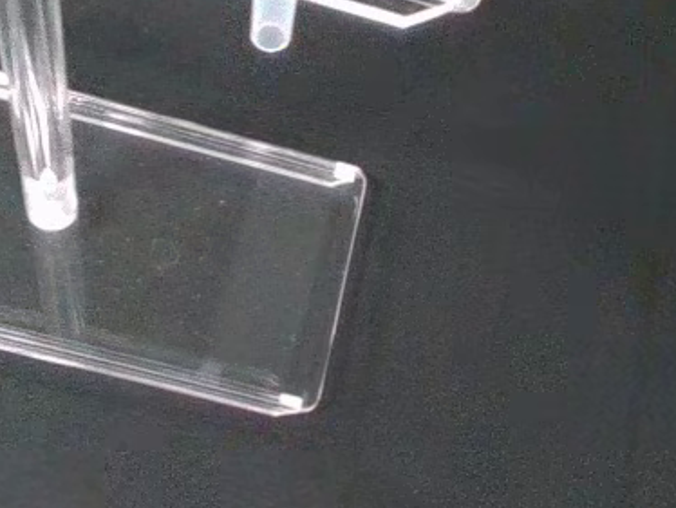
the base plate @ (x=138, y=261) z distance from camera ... 37.4 centimeters
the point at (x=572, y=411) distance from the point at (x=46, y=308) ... 18.0 centimeters
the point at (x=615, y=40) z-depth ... 46.2 centimeters
